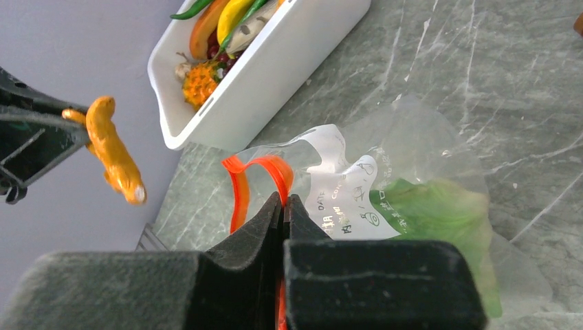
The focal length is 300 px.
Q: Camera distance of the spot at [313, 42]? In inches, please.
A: It's roughly 18.4 in from the lens.
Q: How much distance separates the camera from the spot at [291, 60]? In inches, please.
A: Close to 18.5 in.
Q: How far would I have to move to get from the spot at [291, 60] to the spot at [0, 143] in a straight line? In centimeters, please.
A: Somewhere around 35.9 cm.
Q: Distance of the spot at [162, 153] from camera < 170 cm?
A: Yes.
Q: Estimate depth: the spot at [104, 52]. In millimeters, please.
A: Looks like 600 mm.
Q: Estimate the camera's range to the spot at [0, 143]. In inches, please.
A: 9.0 in, roughly.
